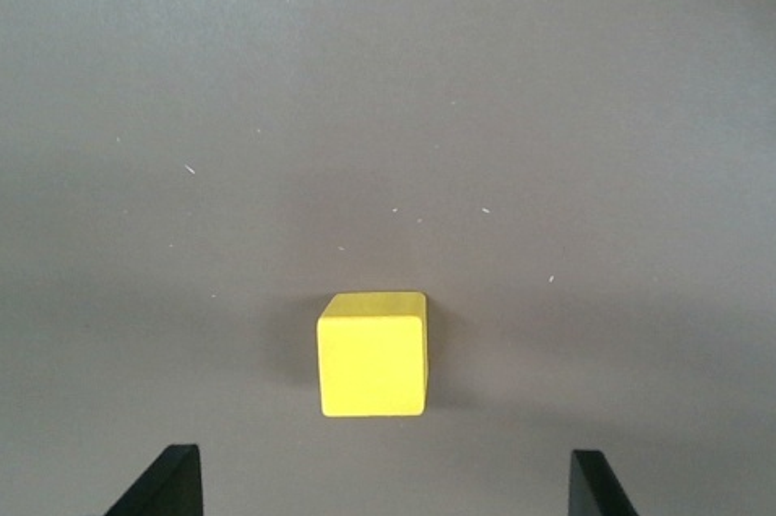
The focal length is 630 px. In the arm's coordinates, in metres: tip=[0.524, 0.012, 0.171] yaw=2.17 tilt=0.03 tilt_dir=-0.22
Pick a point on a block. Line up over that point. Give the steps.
Block: pixel (372, 338)
Going straight down, the gripper lands at: (412, 330)
Error right in the image ≈ -0.018 m
Error up in the image ≈ -0.003 m
Image right, in the arm's axes = (cos(yaw), sin(yaw)) = (cos(2.17), sin(2.17)) = (-0.564, 0.826)
Image up, in the arm's axes = (-sin(yaw), cos(yaw)) = (-0.826, -0.564)
Move = error right * image right + error up * image up = -0.018 * (-0.564, 0.826) + (-0.003) * (-0.826, -0.564) = (0.013, -0.013) m
New position = tip + move = (0.524, 0.012) + (0.013, -0.013) = (0.537, -0.001) m
Length of the move = sqrt(0.013^2 + (-0.013)^2) = 0.018 m
Lined up before moving (within 0.02 m)? 0.018 < 0.02, so yes
